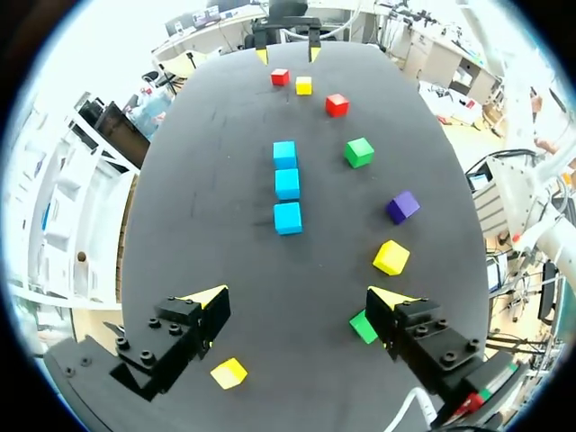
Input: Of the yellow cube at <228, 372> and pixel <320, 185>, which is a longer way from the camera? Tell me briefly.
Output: Pixel <320, 185>, I'd say.
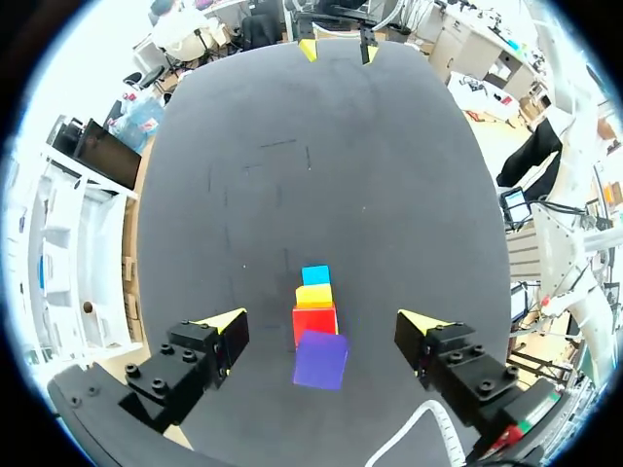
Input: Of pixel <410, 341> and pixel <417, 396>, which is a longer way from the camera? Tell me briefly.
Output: Pixel <417, 396>, I'd say.
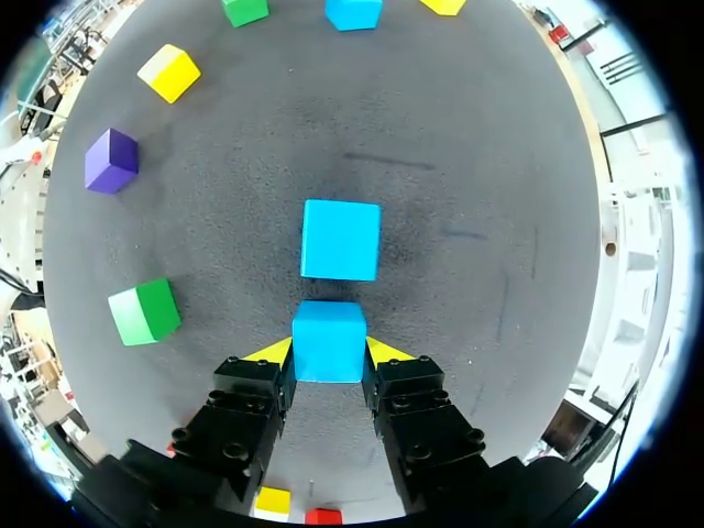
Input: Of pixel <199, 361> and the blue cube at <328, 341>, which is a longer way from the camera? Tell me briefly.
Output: Pixel <199, 361>, I'd say.
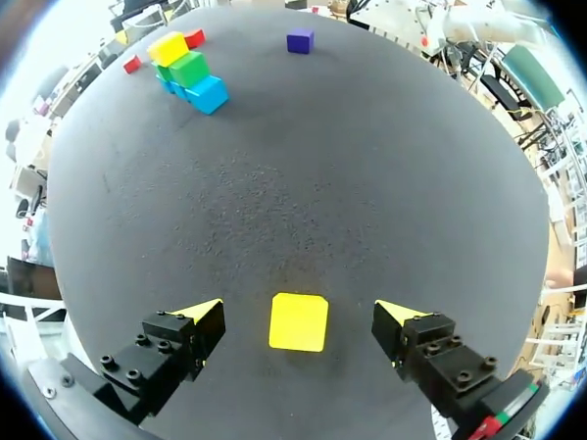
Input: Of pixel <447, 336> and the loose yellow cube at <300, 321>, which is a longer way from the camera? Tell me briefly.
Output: The loose yellow cube at <300, 321>, I'd say.
